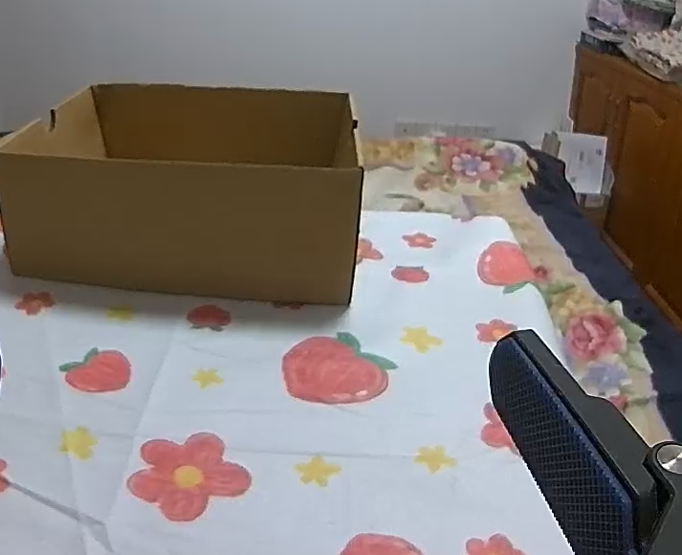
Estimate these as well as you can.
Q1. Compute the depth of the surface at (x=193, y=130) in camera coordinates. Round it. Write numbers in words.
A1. sixty-three centimetres

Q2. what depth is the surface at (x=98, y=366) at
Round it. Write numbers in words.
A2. thirty-nine centimetres

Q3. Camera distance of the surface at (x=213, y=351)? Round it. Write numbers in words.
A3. forty-two centimetres

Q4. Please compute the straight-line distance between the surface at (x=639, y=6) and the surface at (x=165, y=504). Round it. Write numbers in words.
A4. two hundred twenty-two centimetres

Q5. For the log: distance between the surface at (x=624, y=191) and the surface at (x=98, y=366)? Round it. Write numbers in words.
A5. one hundred ninety-three centimetres

